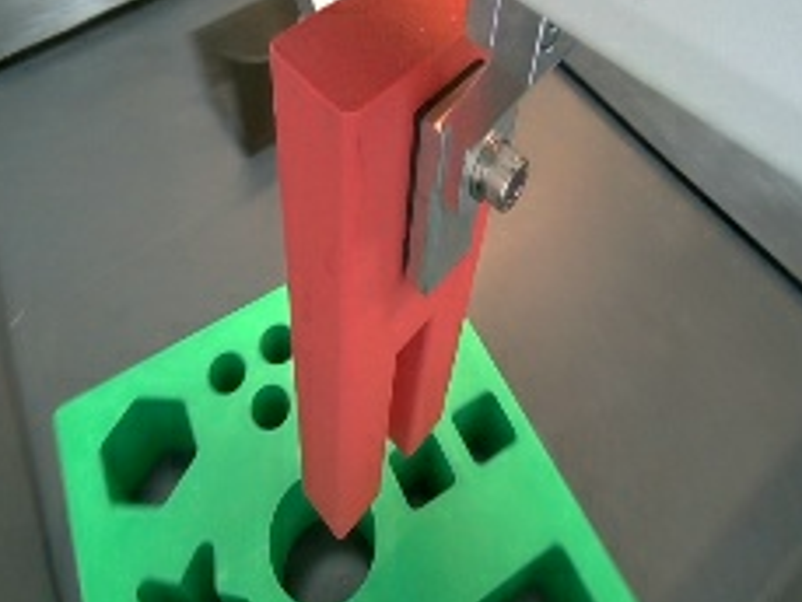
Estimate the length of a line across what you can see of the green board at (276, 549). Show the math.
True size ≈ 24.2 cm
Edges: (83, 580), (571, 503)
Apparent size = √((571 − 83)² + (580 − 503)²) = 494 px
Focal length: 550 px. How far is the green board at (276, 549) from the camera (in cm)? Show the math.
Distance from the camera = focal length × true size / apparent size = 550 × 24.2 / 494 = 26.9 cm
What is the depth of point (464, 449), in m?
0.288
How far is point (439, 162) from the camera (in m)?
0.127
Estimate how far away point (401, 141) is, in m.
0.129
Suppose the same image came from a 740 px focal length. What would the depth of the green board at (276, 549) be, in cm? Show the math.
Distance from the camera = focal length × true size / apparent size = 740 × 24.2 / 494 = 36.3 cm
